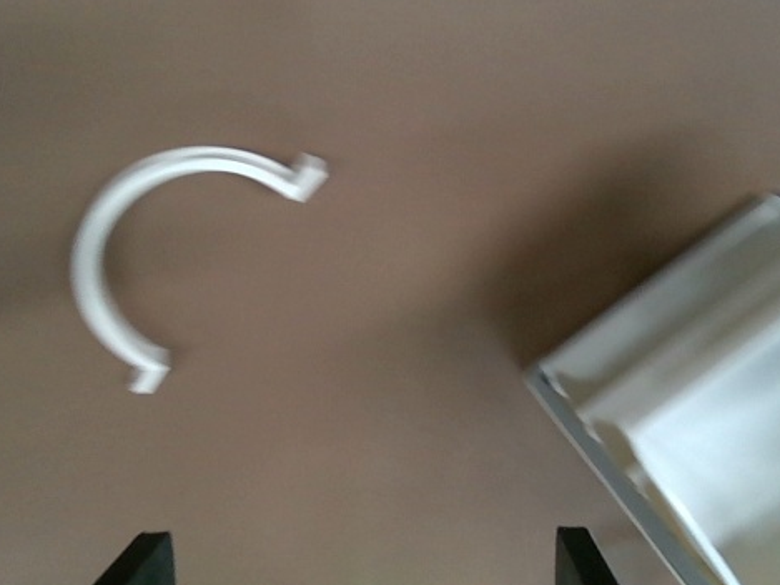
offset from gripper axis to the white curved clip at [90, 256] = left 7.3 inches, up 2.6 inches
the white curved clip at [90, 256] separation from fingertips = 12.1 inches
